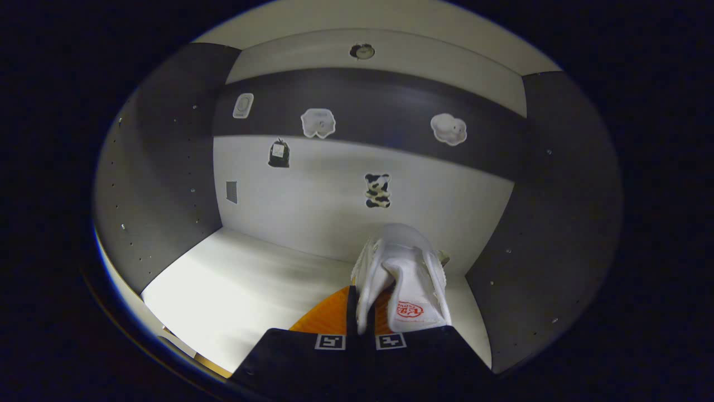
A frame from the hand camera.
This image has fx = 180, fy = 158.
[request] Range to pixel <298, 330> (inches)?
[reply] 2.7
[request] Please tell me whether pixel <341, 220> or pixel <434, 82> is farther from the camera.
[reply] pixel <341, 220>
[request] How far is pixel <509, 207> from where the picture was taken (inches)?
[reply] 7.7
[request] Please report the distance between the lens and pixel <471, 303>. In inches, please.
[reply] 8.0
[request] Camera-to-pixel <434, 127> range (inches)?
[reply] 7.3
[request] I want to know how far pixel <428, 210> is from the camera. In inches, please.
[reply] 9.1
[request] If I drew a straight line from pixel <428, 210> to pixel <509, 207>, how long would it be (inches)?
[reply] 5.4
